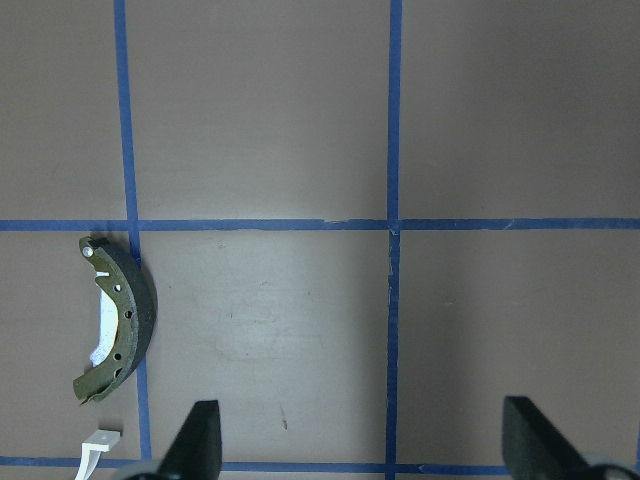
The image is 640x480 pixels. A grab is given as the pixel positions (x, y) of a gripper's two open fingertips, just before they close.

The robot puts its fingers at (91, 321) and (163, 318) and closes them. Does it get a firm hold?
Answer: Yes

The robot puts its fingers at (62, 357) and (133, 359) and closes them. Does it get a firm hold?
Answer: No

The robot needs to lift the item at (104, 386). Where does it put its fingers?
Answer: [[92, 317], [162, 325]]

